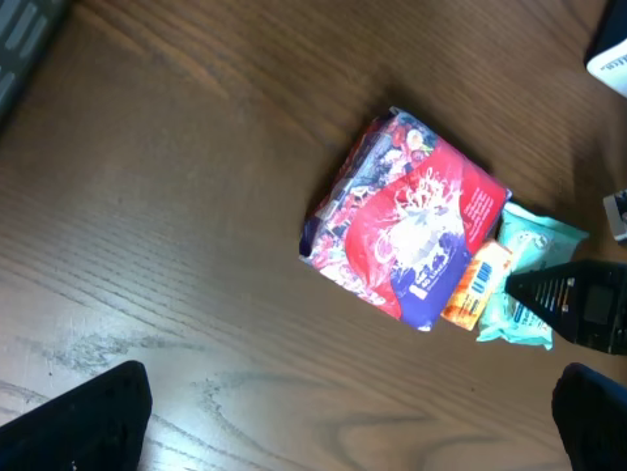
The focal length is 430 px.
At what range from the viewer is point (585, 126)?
1.275ft

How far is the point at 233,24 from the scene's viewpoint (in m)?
0.314

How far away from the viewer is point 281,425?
1.181 feet

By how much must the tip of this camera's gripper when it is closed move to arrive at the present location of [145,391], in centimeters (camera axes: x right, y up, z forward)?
(-4.5, -0.2, 0.5)

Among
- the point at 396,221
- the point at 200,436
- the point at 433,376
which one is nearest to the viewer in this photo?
the point at 396,221

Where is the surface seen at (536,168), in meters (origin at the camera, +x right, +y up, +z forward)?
(0.211, 0.064, 0.384)

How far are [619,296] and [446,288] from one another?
12.1cm

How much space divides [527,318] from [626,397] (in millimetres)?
331

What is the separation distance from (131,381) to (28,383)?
11.04 inches

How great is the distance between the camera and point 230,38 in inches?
12.40

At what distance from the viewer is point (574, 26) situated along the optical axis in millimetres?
374

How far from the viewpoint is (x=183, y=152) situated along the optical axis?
317mm

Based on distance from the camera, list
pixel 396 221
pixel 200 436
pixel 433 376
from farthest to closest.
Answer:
pixel 433 376 > pixel 200 436 > pixel 396 221

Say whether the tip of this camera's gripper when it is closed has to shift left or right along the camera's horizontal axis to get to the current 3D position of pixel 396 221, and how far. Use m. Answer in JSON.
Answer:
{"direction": "right", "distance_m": 0.052}

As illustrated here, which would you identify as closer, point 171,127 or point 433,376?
point 171,127

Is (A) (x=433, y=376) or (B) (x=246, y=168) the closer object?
(B) (x=246, y=168)

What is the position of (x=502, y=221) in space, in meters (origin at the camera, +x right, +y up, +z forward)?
(0.166, 0.012, 0.360)

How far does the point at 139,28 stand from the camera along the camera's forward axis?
30.1 centimetres

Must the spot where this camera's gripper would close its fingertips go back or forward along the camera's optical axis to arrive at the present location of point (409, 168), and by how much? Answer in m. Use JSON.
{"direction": "forward", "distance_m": 0.203}

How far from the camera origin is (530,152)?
0.380 metres

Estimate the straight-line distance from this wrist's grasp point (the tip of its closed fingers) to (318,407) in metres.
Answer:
0.294

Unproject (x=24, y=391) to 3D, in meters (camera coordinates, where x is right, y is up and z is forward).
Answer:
(-0.202, -0.109, 0.312)

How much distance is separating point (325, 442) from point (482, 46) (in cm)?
37.2

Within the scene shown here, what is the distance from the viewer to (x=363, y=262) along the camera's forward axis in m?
0.300

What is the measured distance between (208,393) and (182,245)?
119mm

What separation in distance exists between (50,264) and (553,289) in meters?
0.372

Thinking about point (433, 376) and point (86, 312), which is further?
point (433, 376)
